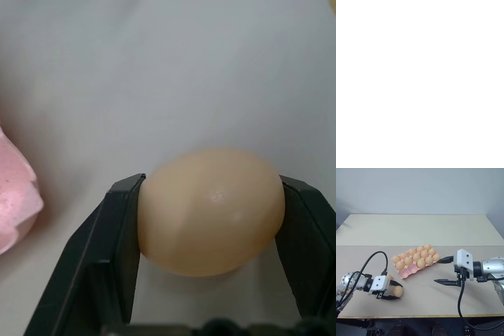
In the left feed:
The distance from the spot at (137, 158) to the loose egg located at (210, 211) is 5.5 cm.
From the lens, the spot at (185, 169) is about 8.0 cm away.
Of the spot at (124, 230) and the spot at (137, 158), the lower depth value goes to the spot at (124, 230).
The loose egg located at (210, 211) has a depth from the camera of 7.2 cm.
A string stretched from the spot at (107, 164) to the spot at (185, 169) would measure 5.2 cm.
